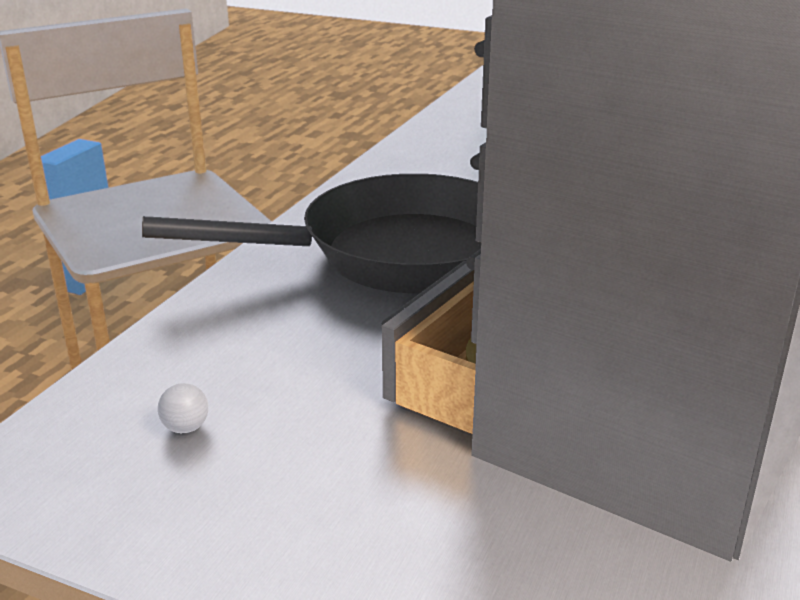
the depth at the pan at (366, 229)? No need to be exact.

1082 millimeters

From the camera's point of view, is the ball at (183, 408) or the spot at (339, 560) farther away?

the ball at (183, 408)

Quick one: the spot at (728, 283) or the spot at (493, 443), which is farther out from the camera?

the spot at (493, 443)

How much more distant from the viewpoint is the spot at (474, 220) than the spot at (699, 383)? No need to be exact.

504 millimeters

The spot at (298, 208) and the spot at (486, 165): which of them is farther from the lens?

the spot at (298, 208)

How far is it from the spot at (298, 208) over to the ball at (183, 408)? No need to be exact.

459 millimeters

